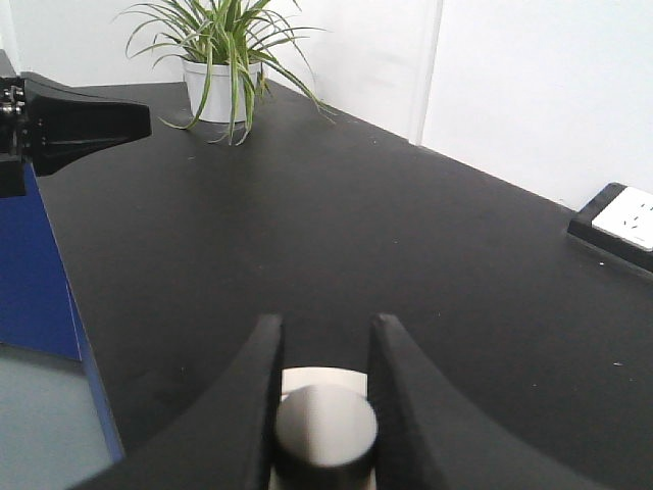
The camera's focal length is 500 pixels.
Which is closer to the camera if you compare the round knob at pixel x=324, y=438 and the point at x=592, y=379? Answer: the round knob at pixel x=324, y=438
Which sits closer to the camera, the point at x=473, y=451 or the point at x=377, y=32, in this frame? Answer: the point at x=473, y=451
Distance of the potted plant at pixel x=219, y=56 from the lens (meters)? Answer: 1.079 meters
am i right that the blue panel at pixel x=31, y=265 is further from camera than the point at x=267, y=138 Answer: yes
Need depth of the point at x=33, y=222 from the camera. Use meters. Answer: 1.168 meters
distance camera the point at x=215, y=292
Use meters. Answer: 0.554 meters
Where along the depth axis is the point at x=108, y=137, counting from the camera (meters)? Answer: 0.319 meters
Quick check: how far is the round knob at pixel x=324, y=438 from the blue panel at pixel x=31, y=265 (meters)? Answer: 1.333 meters
